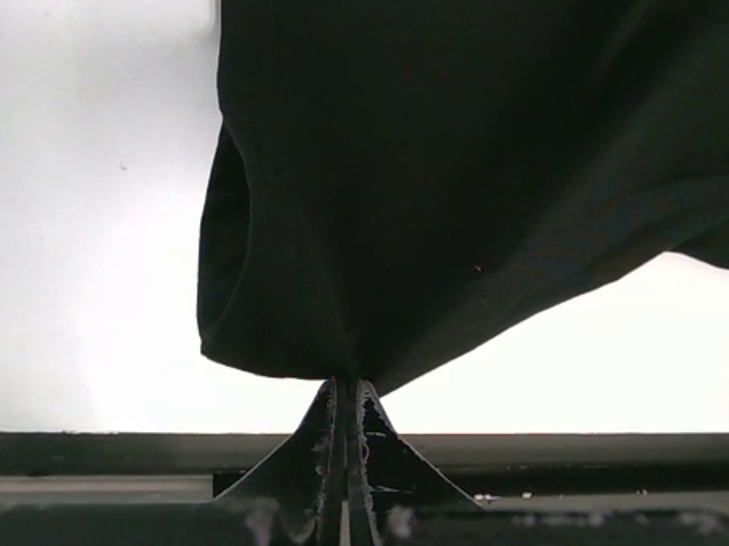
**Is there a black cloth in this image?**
yes

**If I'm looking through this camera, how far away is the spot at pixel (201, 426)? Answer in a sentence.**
The camera's distance to the spot at pixel (201, 426) comes out to 29.5 cm.

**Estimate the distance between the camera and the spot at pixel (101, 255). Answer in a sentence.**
From the lens, the spot at pixel (101, 255) is about 25.4 cm away.

